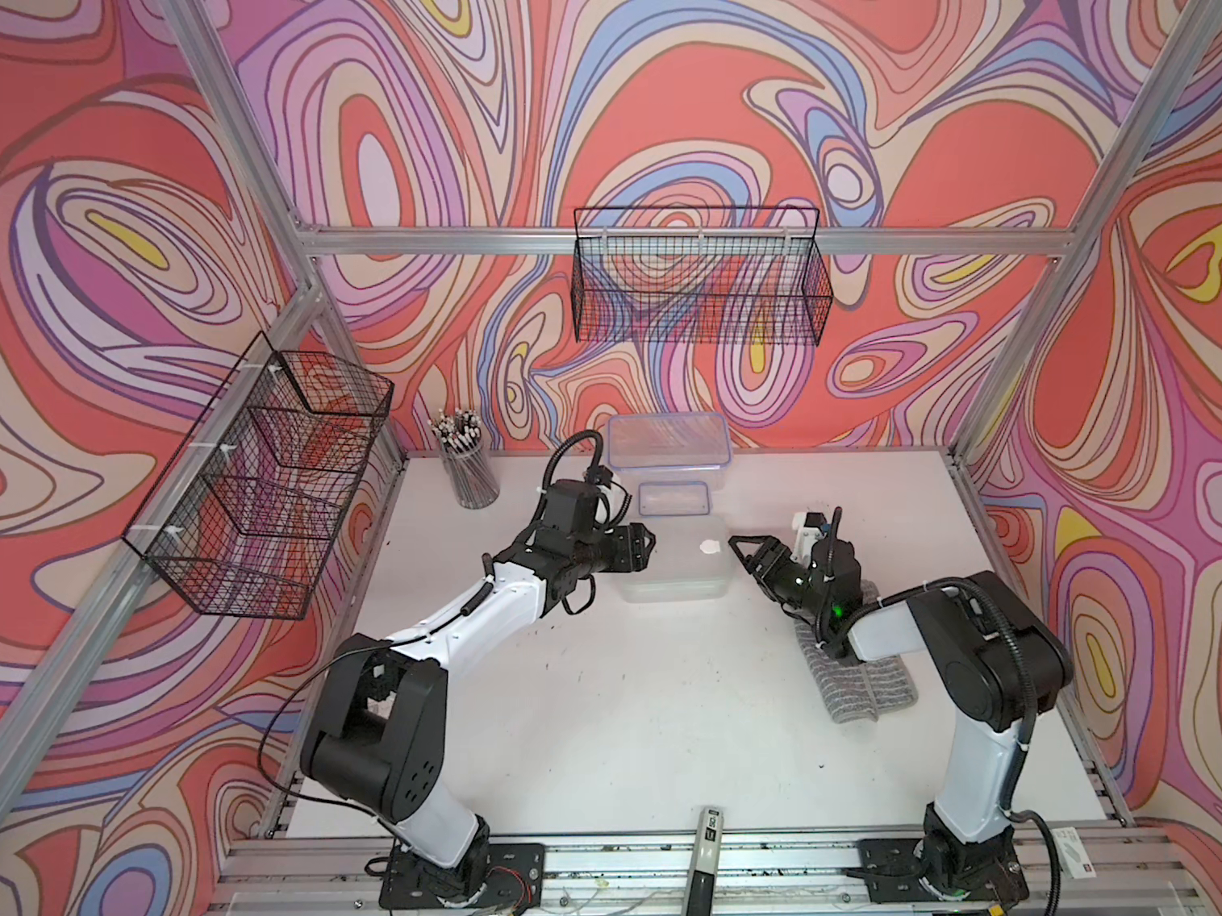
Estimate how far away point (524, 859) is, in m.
0.749
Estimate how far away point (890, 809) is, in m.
0.814
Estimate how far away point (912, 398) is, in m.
1.175
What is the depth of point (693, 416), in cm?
120.1
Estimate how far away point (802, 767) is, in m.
0.833
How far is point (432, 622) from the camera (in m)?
0.522
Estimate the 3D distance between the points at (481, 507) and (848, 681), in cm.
71.8
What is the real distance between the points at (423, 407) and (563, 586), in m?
0.684
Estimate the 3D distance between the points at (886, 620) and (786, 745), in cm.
29.5
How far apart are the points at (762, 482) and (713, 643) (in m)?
0.380
